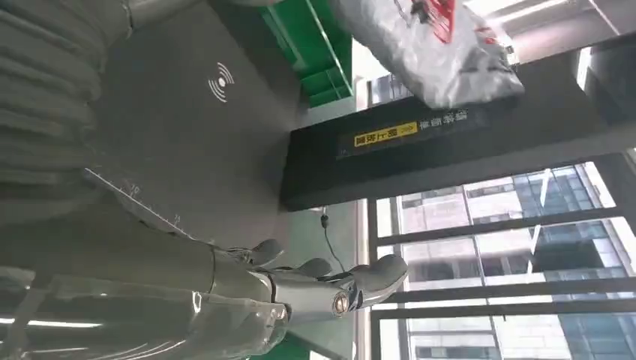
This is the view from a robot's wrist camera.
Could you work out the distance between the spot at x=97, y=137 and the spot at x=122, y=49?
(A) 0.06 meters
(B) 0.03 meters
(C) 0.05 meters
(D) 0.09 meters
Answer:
D
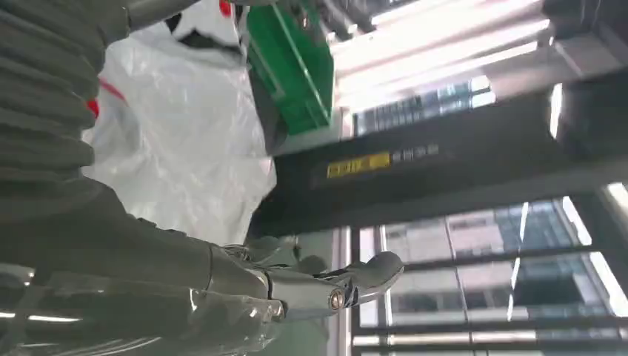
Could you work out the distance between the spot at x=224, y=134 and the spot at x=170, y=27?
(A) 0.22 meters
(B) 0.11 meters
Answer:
B
